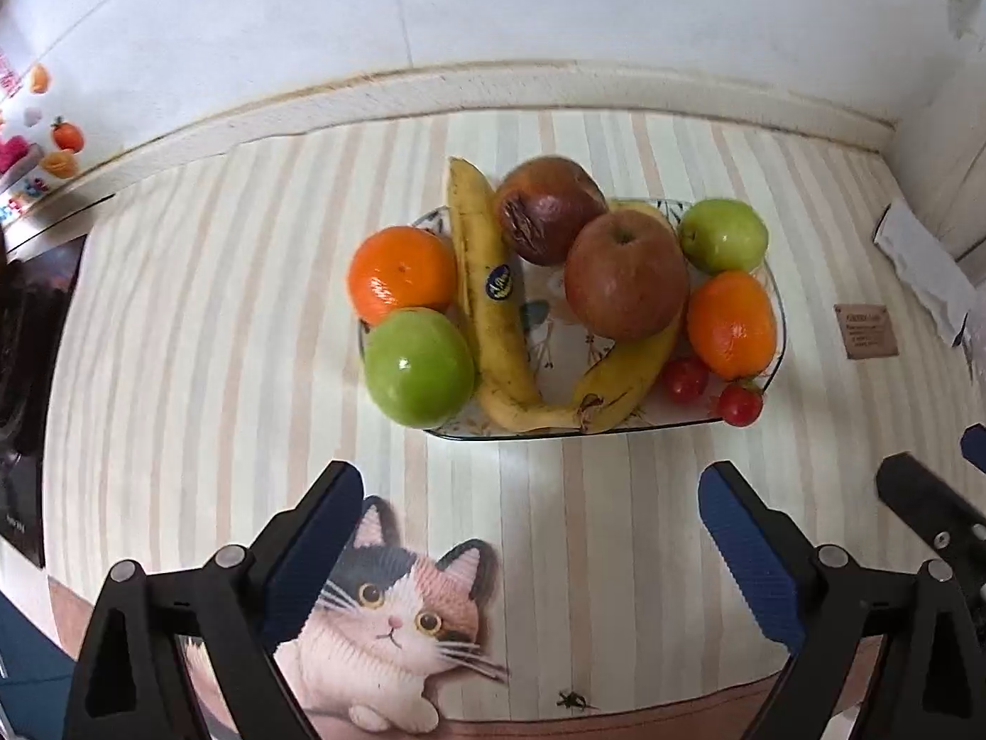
camera to the heaped fruit plate distance pls
(Unit: cm)

approximately 26.9 centimetres

How far does the dark red-brown apple seen at (625,266) lie from the point of view of this shot, in cm?

approximately 19.6 centimetres

How wide does the dark red-brown apple seen at (625,266) measure, in cm?

approximately 6.3 centimetres

